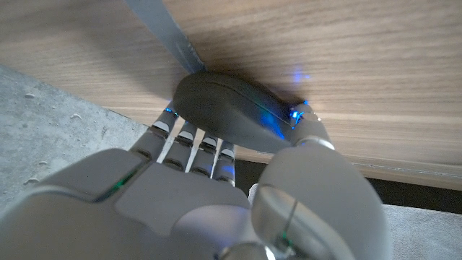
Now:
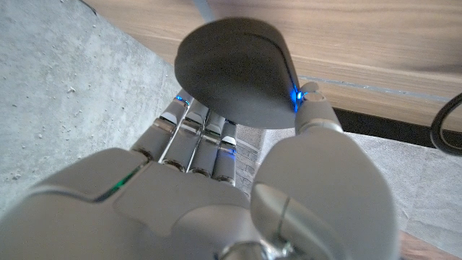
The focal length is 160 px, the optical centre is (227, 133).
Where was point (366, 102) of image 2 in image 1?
[398, 175]
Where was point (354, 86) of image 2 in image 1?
[383, 167]
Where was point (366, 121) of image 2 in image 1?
[403, 190]
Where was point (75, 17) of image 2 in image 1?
[139, 137]
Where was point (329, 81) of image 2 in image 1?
[357, 164]
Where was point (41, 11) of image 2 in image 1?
[120, 141]
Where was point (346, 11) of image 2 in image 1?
[371, 138]
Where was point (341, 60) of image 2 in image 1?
[369, 156]
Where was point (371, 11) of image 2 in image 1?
[393, 139]
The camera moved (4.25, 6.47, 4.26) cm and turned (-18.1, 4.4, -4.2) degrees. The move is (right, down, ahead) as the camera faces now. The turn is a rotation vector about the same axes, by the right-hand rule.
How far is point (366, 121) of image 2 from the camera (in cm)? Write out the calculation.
Same point in image 1: (403, 190)
Lens distortion: small, but non-square pixels can throw off triangulation
Depth by eye ≈ 51.4 cm
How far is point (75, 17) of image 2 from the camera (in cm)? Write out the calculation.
Same point in image 1: (139, 137)
Lens distortion: small, but non-square pixels can throw off triangulation
Depth by eye ≈ 26.1 cm
